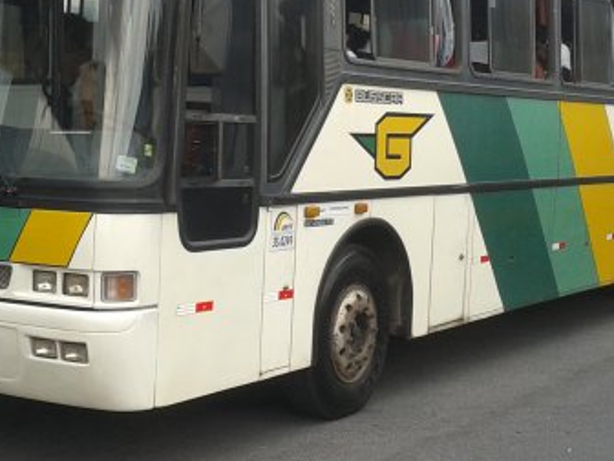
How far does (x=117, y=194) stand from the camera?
5.22 meters

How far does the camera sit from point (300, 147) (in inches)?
249

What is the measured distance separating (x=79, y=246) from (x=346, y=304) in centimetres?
216

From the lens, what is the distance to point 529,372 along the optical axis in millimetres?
8814

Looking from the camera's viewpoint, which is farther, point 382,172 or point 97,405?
point 382,172

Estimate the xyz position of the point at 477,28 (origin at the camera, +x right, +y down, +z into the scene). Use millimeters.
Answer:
(1237, -1466, 8158)

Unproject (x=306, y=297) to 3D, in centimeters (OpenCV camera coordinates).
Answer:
(-1, 38, 641)

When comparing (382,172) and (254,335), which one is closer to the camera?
(254,335)

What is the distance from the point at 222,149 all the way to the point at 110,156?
703 millimetres

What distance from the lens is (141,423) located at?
6.85 metres

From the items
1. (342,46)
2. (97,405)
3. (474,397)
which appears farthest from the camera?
(474,397)

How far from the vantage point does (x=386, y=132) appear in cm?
711

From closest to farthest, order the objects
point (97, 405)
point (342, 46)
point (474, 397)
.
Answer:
point (97, 405) < point (342, 46) < point (474, 397)

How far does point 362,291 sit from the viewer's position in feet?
23.1

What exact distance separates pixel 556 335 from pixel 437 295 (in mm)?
3019

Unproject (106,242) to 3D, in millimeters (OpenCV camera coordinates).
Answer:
(-933, 56, 5181)

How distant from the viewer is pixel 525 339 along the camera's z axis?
10.3 metres

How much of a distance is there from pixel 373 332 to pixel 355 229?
73 centimetres

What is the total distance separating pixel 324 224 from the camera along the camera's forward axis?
21.5ft

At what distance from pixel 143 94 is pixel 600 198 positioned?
6039 millimetres

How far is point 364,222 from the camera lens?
22.8ft

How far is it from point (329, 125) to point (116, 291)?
1.91 metres

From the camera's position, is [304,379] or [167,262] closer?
[167,262]
